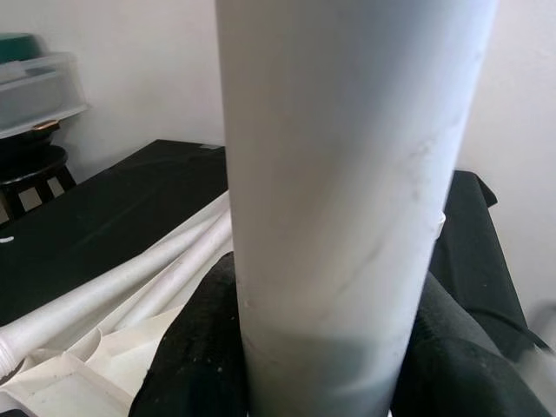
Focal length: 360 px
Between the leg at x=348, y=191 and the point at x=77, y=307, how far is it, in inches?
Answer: 15.9 inches
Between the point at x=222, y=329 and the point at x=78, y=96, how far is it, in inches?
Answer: 38.9 inches
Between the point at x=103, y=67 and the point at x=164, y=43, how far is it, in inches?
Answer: 6.6 inches
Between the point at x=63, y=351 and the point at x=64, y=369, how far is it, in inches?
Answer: 0.7 inches
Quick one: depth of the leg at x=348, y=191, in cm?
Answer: That's 5.1 centimeters.
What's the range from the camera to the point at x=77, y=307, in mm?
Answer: Somewhere near 371 millimeters.
